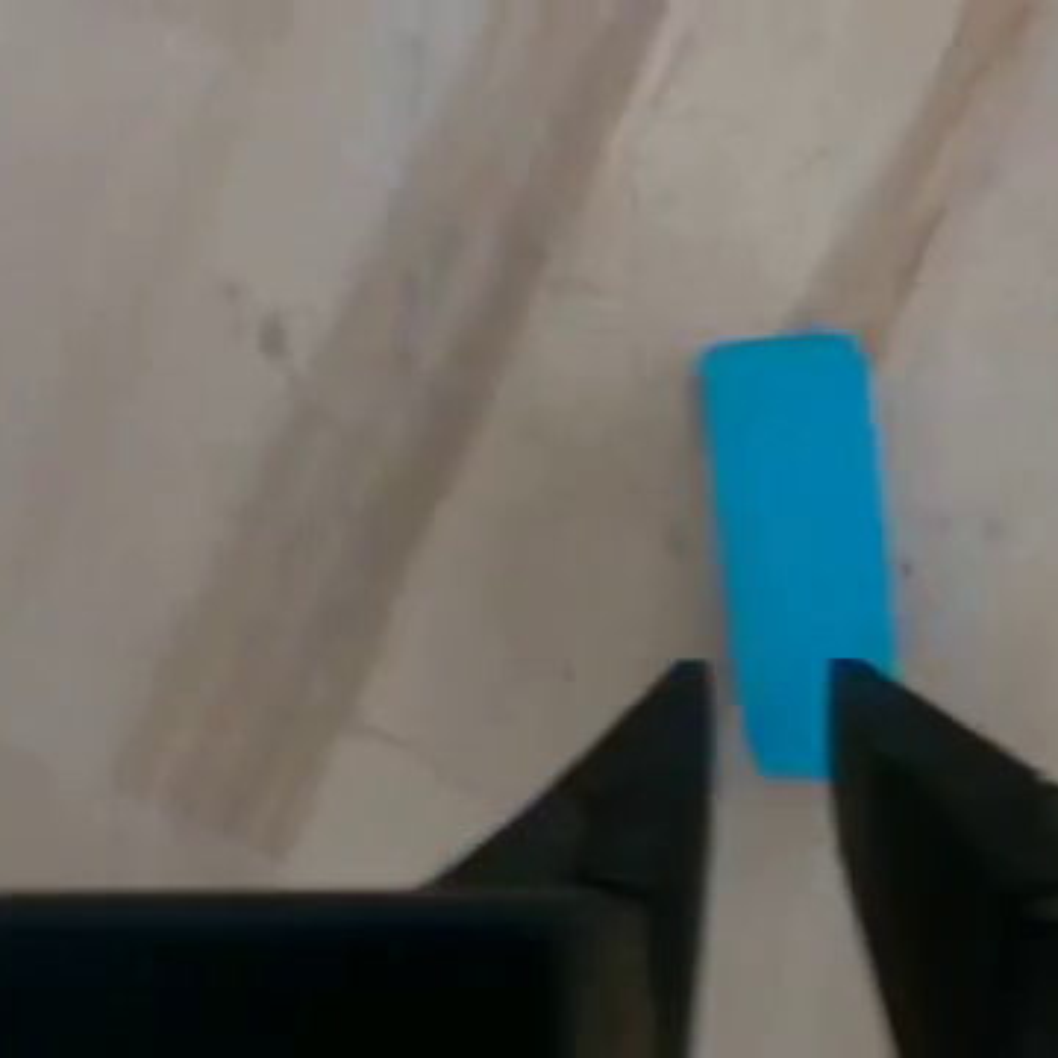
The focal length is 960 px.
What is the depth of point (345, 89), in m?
0.130
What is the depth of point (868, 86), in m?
0.136
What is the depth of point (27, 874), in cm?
12.9
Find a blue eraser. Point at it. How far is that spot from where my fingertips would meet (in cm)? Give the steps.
Where the fingertips would meet: at (769, 698), depth ≈ 10.9 cm
Blue eraser: at (783, 383), depth ≈ 11.2 cm
Forward = object depth - fingertip depth = 11.2 - 10.9 = 0.3 cm
Right of the fingertips ≈ 0.2 cm
Down from the fingertips ≈ -3.6 cm
Distance = √(forward² + right² + down²) = √(0.3² + 0.2² + (-3.6)²) = 3.6 cm
